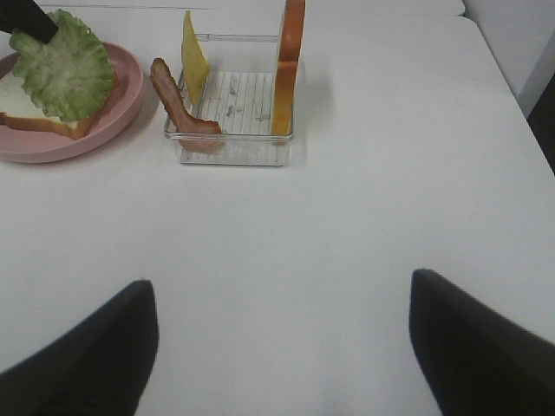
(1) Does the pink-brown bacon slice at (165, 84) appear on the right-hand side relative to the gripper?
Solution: no
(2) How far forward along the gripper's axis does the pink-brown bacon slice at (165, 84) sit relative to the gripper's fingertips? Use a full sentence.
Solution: Moving straight along its axis, the tool tip reaches the level of the pink-brown bacon slice at (165, 84) after 35.0 cm.
